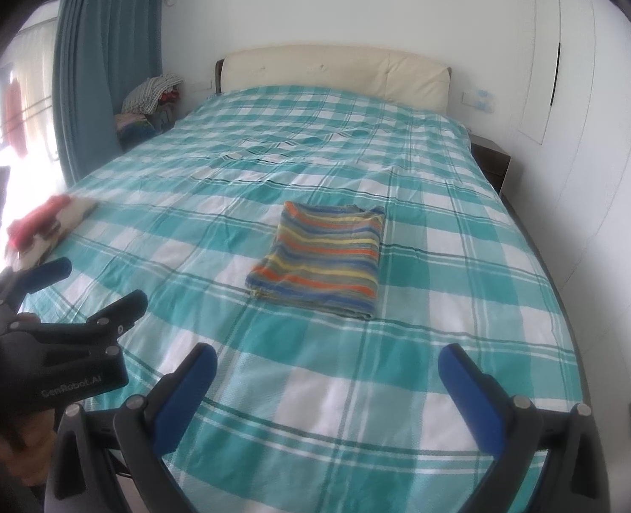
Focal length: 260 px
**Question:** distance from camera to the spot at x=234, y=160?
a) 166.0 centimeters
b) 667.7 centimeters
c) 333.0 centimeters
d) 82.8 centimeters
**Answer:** d

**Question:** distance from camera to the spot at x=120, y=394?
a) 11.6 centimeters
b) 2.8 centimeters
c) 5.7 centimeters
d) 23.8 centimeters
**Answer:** d

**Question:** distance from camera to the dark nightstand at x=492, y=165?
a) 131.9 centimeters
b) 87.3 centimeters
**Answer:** a

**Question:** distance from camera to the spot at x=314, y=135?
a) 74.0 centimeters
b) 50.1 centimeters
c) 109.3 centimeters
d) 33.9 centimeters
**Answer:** c

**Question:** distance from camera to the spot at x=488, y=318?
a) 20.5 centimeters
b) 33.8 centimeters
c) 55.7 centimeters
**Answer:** b

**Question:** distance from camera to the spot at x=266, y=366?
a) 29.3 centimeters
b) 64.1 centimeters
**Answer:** a

